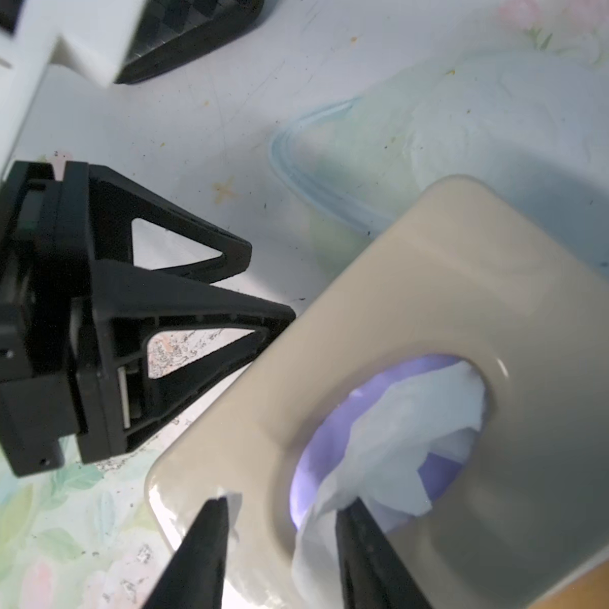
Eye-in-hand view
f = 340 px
(1) Please estimate how far the white tissue paper @ (446,392) lies ahead of the gripper tips along its pointing axis.
Solution: 1 in
(2) From the jaws, how far left or right is the white tissue paper @ (446,392)?
Solution: 2 in to the right
